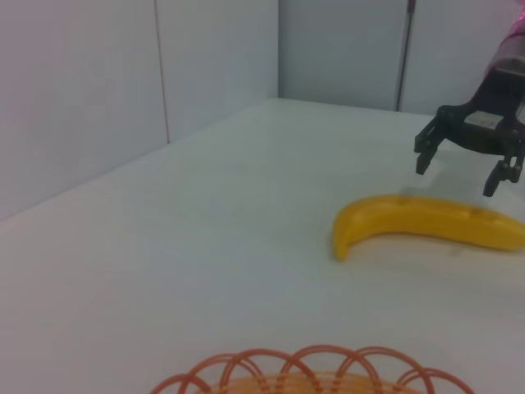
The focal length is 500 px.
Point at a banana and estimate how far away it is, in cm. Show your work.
Location: (458, 222)
Edge pixels: (333, 229), (513, 219)
Size in pixels = √((513 − 333)² + (229 − 219)²) = 180 px
Real size ≈ 16.3 cm
Depth = focal length × real size ÷ size in pixels = 500 × 16.3 ÷ 180 = 45.3 cm
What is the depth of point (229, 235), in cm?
49.0
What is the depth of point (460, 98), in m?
0.856
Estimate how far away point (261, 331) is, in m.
0.364
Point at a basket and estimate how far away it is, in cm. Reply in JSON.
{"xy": [294, 377], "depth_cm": 32.3}
